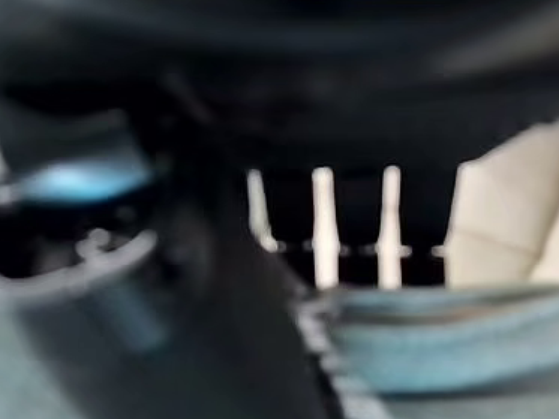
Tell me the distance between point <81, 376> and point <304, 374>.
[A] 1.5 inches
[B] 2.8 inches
A
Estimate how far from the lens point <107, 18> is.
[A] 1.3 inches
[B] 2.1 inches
B
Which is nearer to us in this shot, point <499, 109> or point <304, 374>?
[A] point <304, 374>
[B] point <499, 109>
B
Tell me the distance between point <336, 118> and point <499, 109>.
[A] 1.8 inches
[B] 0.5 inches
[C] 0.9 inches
C
